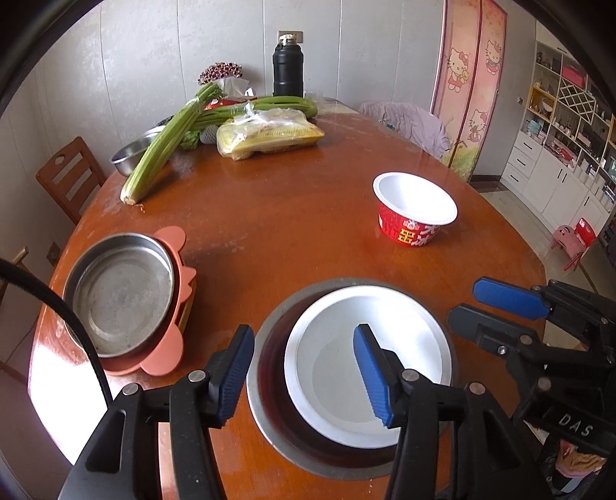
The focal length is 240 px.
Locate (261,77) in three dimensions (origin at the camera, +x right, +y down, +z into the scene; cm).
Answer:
(-20.9, -91.4, 84.3)

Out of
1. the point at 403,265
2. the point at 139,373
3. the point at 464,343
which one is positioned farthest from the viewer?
the point at 403,265

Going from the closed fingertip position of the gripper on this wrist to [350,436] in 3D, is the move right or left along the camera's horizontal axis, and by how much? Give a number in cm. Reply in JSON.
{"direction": "right", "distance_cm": 2.4}

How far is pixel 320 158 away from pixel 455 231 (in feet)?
0.910

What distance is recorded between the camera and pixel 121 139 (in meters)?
0.781

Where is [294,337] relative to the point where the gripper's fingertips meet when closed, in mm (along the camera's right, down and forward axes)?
(-7, 7, 11)

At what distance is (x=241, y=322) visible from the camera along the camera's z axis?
206 millimetres

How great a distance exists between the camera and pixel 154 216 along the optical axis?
31.3 centimetres

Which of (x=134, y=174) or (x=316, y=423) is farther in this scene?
(x=134, y=174)

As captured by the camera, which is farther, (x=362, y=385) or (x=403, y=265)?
(x=403, y=265)

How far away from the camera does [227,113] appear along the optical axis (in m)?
0.473

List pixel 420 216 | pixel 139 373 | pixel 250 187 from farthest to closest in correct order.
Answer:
pixel 250 187, pixel 420 216, pixel 139 373

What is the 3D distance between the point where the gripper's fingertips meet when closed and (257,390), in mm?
49

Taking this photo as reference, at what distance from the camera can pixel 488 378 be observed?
161 mm

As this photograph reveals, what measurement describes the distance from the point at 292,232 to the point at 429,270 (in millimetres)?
169

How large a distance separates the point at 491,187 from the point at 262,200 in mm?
2924

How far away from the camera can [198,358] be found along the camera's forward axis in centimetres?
18.2

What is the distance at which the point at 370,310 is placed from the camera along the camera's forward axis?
16.7 centimetres

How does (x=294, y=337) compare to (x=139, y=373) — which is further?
(x=139, y=373)

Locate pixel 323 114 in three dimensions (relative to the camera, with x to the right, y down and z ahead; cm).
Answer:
(5.8, -51.0, 65.9)

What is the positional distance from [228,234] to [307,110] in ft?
1.734

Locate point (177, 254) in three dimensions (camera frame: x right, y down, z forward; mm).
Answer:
(-124, -14, 205)

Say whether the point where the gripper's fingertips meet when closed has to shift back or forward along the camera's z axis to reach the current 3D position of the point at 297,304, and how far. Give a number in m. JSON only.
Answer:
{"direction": "forward", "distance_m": 0.038}

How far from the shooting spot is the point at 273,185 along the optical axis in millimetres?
354

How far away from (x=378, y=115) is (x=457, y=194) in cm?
99.4

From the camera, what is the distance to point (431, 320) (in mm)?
147

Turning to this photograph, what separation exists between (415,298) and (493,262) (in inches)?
6.28
